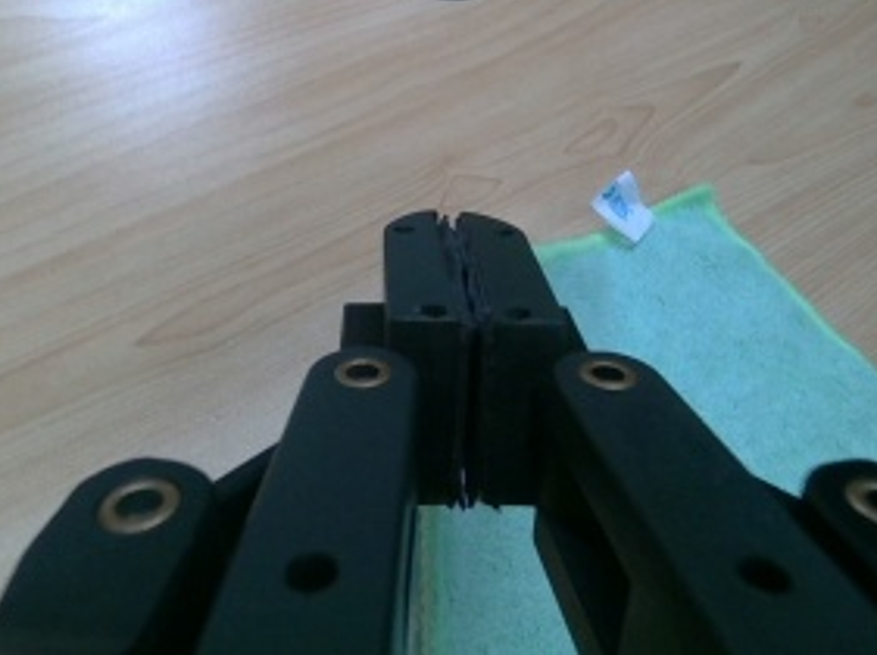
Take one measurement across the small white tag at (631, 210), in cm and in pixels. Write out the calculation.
Actual size ≈ 2.4 cm
Endpoints: (609, 187), (648, 227)
Size in the image = √((648 - 609)² + (227 - 187)²) = 56 px
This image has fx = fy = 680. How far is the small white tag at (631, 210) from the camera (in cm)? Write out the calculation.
Distance = focal length × actual size / size in the image = 680 × 2.4 / 56 = 29.1 cm
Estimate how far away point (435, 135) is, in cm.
29.6
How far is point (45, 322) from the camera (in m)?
0.223
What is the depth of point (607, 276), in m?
0.265
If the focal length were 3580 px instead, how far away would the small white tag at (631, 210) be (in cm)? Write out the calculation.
Distance = focal length × actual size / size in the image = 3580 × 2.4 / 56 = 153.4 cm
